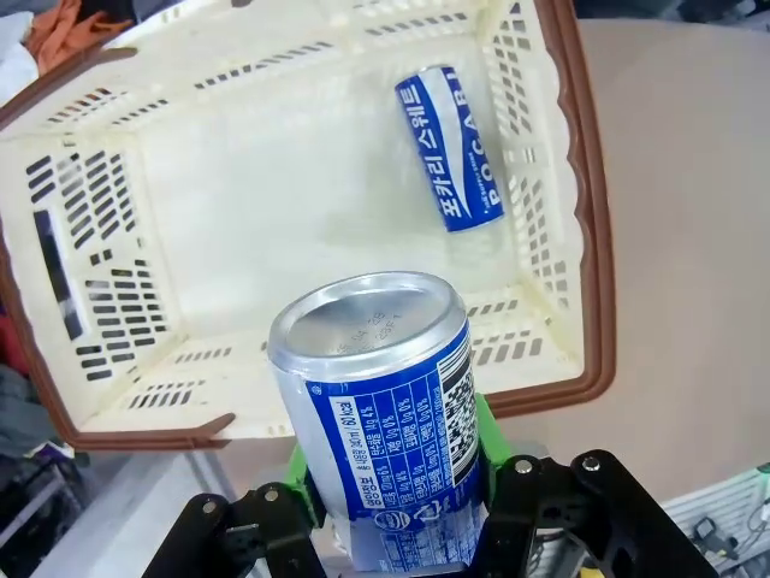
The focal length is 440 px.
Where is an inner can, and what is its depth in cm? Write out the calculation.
Pixel: (451, 147)
Opposite edges: (421, 159), (480, 137)
Apparent size = √((480 - 421)² + (159 - 137)²) = 63 px
Actual size ≈ 5.0 cm
Depth = focal length × actual size / apparent size = 440 × 5.0 / 63 = 34.9 cm
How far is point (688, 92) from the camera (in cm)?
32.6
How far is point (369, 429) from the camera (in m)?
0.10
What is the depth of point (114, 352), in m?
0.34
